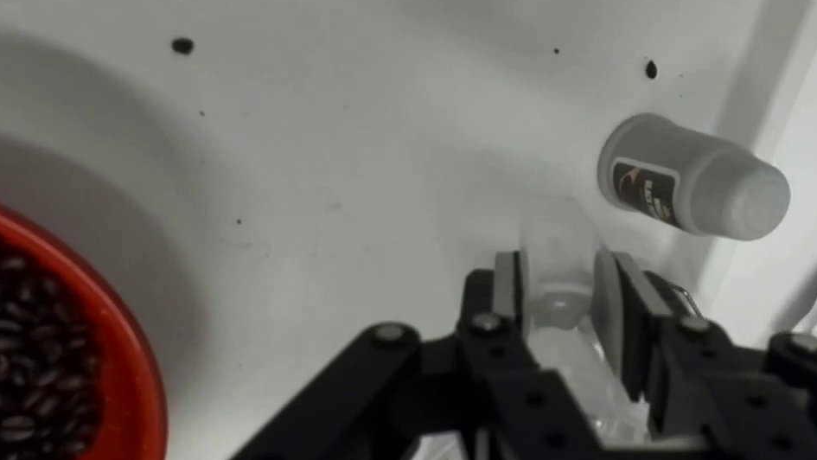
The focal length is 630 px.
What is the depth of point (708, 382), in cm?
10.2
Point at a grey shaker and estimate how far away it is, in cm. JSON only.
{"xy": [692, 176], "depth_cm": 22.9}
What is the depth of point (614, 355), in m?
0.149
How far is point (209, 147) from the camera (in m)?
0.226
